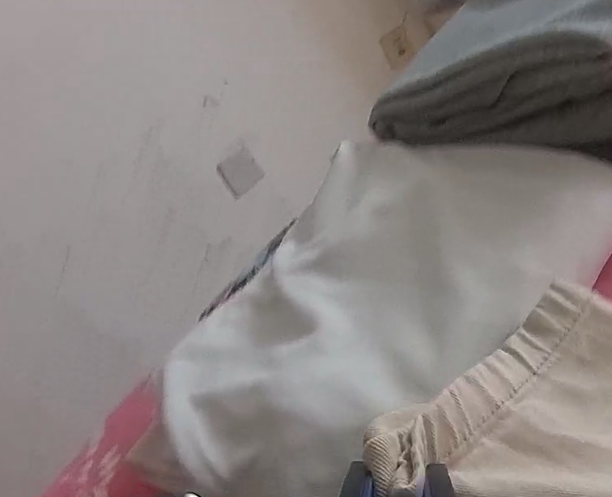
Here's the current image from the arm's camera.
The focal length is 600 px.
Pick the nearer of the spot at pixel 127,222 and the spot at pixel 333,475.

the spot at pixel 333,475

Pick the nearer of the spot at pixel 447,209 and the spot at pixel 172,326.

the spot at pixel 447,209

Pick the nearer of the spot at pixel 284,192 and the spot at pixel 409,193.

the spot at pixel 409,193

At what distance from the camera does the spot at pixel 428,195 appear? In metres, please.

0.356m

